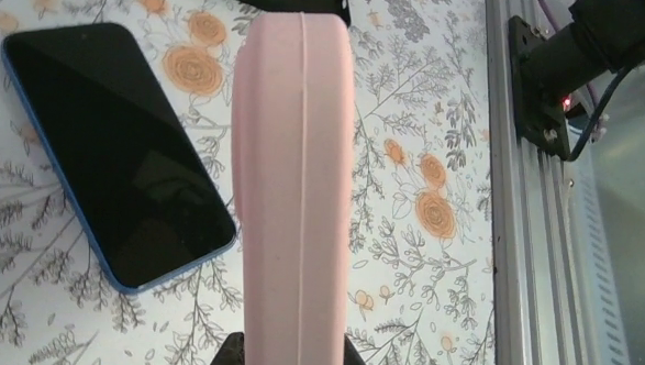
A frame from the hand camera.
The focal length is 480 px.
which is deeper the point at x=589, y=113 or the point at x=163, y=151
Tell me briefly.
The point at x=589, y=113.
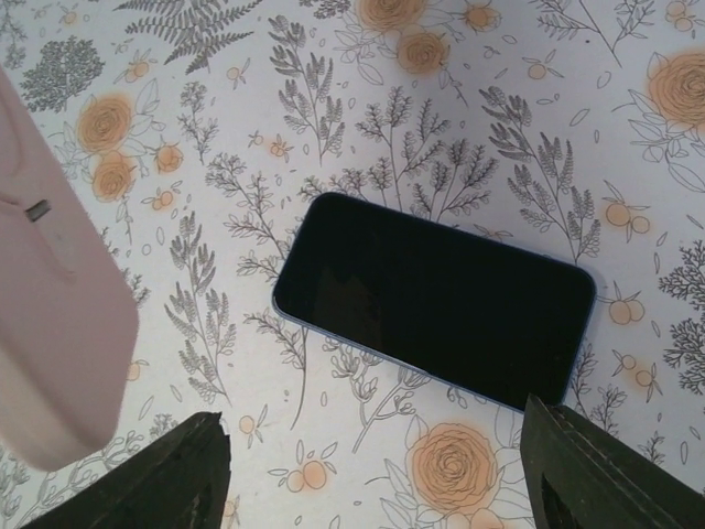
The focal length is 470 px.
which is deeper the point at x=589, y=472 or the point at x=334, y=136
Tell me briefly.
The point at x=334, y=136.
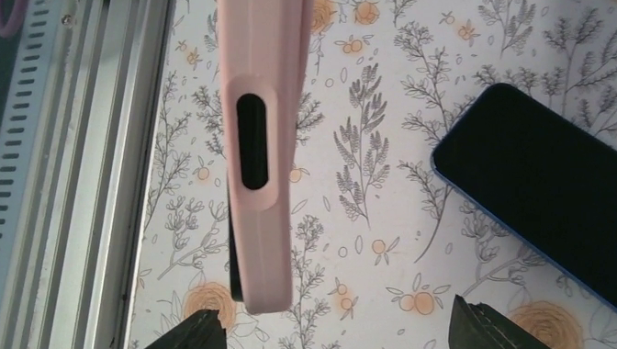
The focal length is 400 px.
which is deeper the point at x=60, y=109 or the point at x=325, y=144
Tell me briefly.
The point at x=60, y=109.
